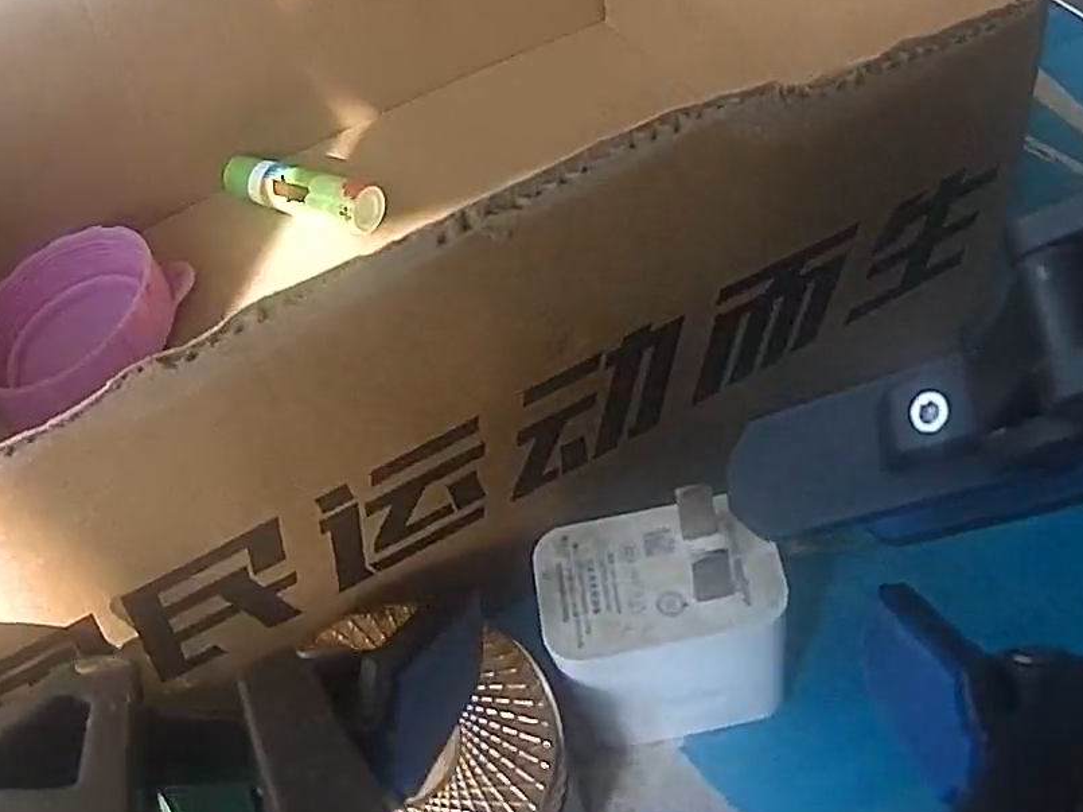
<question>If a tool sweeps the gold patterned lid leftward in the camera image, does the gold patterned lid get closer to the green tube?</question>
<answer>Yes.</answer>
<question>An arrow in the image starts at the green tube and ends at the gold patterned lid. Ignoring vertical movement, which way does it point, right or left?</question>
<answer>Right.</answer>
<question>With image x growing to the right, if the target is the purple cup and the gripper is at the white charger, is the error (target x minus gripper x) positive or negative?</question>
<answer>Negative.</answer>
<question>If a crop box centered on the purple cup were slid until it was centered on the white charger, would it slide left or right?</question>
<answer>Right.</answer>
